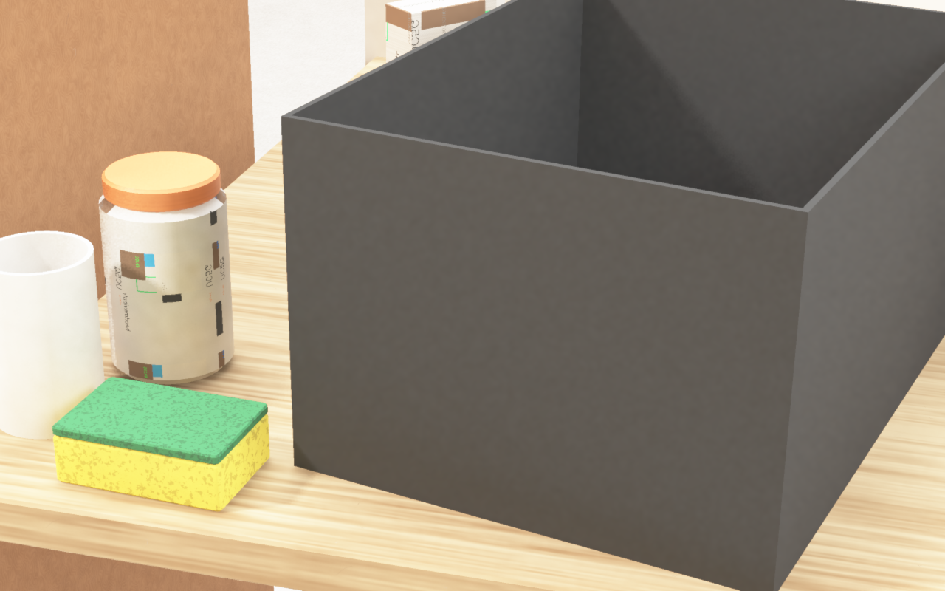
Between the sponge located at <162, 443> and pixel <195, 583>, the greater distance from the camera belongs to pixel <195, 583>.
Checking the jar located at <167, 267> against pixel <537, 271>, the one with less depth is pixel <537, 271>.
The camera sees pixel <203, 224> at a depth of 1121 mm.
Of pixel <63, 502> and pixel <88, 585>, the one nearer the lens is pixel <63, 502>.
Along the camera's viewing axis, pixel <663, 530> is 954 mm out.
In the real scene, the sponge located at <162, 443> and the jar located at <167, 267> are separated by 151 mm, point to point.
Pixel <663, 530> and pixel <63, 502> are 346 mm apart.
